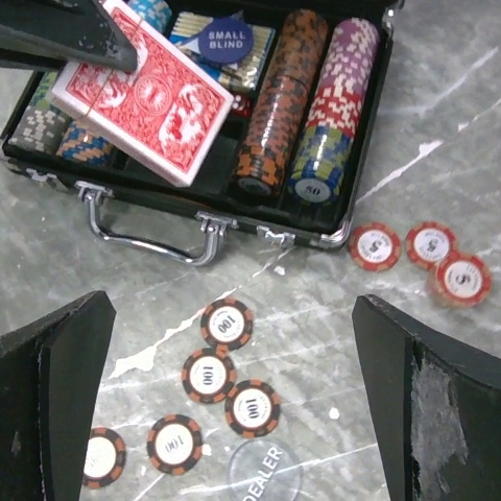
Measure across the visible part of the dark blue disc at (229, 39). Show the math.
True span ≈ 4.7 cm
Edge pixels: (198, 44), (253, 37)
Apparent span = √((253 − 198)² + (44 − 37)²) = 55 px
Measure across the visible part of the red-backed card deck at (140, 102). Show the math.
True span ≈ 6.7 cm
Edge pixels: (113, 142), (177, 49)
Apparent span = √((177 − 113)² + (142 − 49)²) = 113 px
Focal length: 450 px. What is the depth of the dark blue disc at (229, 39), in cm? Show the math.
Distance = focal length × true span / apparent span = 450 × 4.7 / 55 = 38.5 cm
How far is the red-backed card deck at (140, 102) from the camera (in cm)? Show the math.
Distance = focal length × true span / apparent span = 450 × 6.7 / 113 = 26.7 cm
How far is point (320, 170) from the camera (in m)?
0.330
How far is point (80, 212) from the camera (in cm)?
38.8
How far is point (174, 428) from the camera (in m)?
0.324
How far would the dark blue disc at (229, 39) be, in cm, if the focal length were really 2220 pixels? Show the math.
Distance = focal length × true span / apparent span = 2220 × 4.7 / 55 = 189.7 cm
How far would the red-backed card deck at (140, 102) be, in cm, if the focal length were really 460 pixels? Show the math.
Distance = focal length × true span / apparent span = 460 × 6.7 / 113 = 27.3 cm
